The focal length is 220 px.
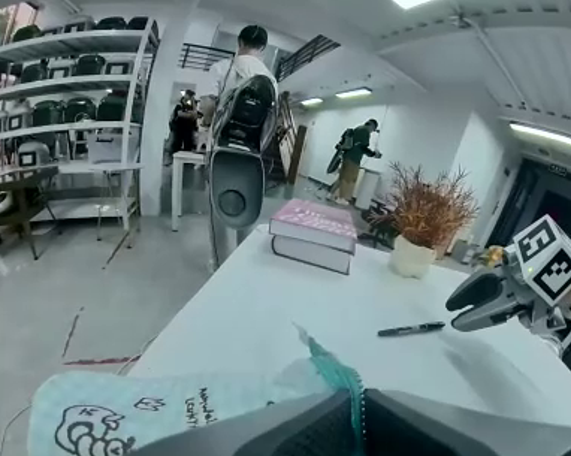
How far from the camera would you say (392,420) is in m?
0.057

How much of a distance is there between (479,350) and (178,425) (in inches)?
16.01

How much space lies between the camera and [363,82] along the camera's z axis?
13.747ft

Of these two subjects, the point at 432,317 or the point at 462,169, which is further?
the point at 462,169

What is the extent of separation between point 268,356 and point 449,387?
0.217m

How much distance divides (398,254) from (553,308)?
0.340 meters

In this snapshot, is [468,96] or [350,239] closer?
[350,239]

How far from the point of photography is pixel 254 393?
0.529ft

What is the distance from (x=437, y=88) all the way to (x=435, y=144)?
3.208ft

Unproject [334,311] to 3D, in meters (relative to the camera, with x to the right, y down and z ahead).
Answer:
(0.066, 0.119, 0.302)

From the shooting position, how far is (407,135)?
3.411 metres

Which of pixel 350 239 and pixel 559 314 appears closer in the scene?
pixel 559 314

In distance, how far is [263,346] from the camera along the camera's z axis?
8.97 inches

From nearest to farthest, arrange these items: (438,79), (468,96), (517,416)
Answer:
(517,416) → (468,96) → (438,79)

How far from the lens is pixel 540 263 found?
0.146 m

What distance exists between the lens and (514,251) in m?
0.203

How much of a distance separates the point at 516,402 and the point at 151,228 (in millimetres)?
2854

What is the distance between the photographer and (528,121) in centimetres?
208.6

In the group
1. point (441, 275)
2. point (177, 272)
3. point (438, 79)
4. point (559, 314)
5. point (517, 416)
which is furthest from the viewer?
point (438, 79)

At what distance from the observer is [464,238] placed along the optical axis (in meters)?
3.315

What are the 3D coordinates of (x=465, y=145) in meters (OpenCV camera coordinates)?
(2.450, -1.352, 2.595)

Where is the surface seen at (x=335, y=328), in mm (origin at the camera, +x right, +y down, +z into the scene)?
(61, 130, 269)

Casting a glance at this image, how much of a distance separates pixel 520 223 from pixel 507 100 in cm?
271.1
